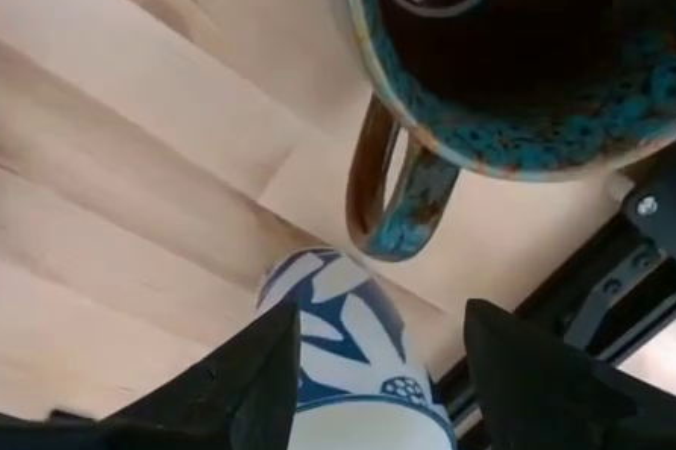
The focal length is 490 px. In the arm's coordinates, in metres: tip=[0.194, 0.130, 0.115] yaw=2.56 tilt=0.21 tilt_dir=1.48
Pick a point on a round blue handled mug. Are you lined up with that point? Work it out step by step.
Round blue handled mug: at (370, 441)
Spot straight below the gripper: (356, 191)
Gap right in the image ≈ 0.001 m
Gap up in the image ≈ -0.067 m
Image right, in the arm's axes = (cos(yaw), sin(yaw)) = (cos(2.56), sin(2.56)) = (-0.836, 0.549)
Image up, in the arm's axes = (-sin(yaw), cos(yaw)) = (-0.549, -0.836)
Move = gap right × image right + gap up × image up = 0.001 × (-0.836, 0.549) + (-0.067) × (-0.549, -0.836) = (0.036, 0.057) m
Goal = tip + move = (0.194, 0.130) + (0.036, 0.057) = (0.230, 0.187) m
Distance to move = √(0.036² + 0.057²) = 0.067 m
Lined up (within 0.02 m)? 0.067 ≥ 0.02, so no
